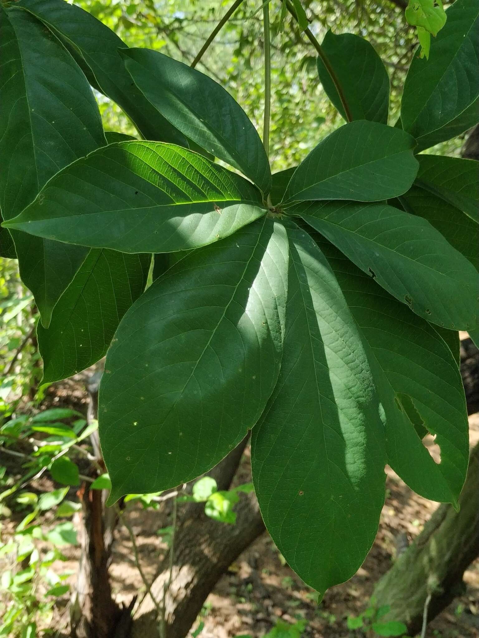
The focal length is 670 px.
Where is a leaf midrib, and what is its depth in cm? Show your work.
Pixel: (199, 356)
Edge pixels: (117, 490), (264, 219)
Span in pixels = √((264 − 117)² + (490 − 219)²) = 308 px
Actual span ≈ 12.8 cm
Depth = focal length × actual span ÷ span in pixels = 670 × 12.8 ÷ 308 = 27.8 cm
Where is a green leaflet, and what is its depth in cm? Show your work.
Pixel: (320, 432)
Edge pixels: (305, 233), (323, 590)
Span in pixels = √((323 − 305)² + (590 − 233)²) = 357 px
Actual span ≈ 14.4 cm
Depth = focal length × actual span ÷ span in pixels = 670 × 14.4 ÷ 357 = 27.0 cm
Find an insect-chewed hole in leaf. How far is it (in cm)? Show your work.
Pixel: (418, 425)
Edge pixels: (398, 393), (440, 462)
Span in pixels = √((440 − 398)² + (462 − 393)²) = 81 px
Actual span ≈ 3.9 cm
Depth = focal length × actual span ÷ span in pixels = 670 × 3.9 ÷ 81 = 32.3 cm
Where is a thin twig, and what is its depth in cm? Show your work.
Pixel: (137, 560)
Edge pixels: (117, 505), (159, 616)
Span in pixels = √((159 − 117)² + (616 − 505)²) = 119 px
Actual span ≈ 11.3 cm
Depth = focal length × actual span ÷ span in pixels = 670 × 11.3 ÷ 119 = 63.6 cm
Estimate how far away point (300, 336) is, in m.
0.28
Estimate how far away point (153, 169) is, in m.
0.26
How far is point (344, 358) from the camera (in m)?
0.28
